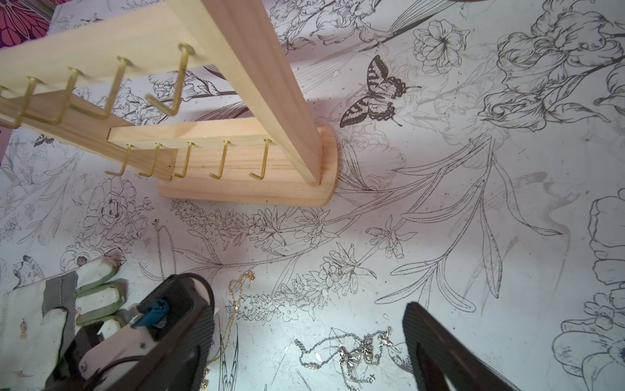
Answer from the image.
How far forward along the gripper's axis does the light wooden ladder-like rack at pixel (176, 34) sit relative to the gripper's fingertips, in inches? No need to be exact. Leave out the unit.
2

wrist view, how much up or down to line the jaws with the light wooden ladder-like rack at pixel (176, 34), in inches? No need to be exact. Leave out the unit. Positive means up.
+4

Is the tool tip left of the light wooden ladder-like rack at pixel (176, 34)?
No

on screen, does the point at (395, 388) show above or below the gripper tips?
Below

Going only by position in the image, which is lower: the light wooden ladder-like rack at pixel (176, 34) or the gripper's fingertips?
The gripper's fingertips

